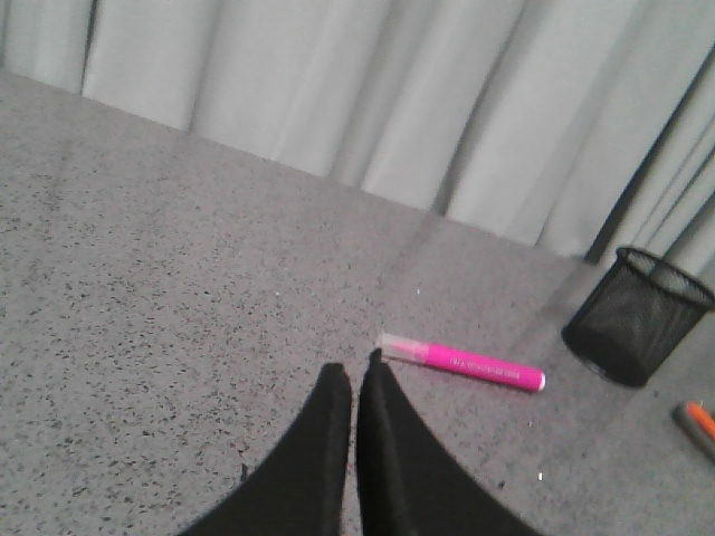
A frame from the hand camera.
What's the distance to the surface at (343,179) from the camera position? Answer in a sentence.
The depth is 639 mm.
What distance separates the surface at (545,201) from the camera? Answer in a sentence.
I'd estimate 672 mm.
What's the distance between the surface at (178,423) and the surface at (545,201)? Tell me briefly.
About 534 mm apart.
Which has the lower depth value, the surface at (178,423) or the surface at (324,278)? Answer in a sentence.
The surface at (178,423) is nearer.
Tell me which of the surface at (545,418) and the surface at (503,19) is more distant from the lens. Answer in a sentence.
The surface at (503,19) sits farther back.
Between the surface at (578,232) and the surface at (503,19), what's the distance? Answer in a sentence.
I get 310 mm.
